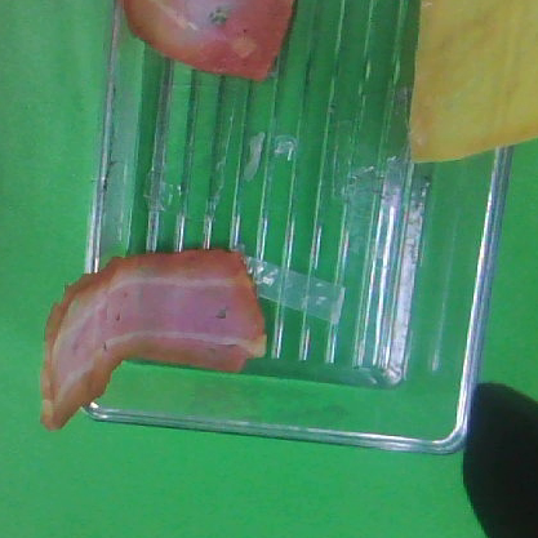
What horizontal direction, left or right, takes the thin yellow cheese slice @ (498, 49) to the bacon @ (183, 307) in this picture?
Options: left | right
left
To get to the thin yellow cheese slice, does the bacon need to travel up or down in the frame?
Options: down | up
up
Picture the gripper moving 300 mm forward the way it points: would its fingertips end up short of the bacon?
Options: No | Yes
No
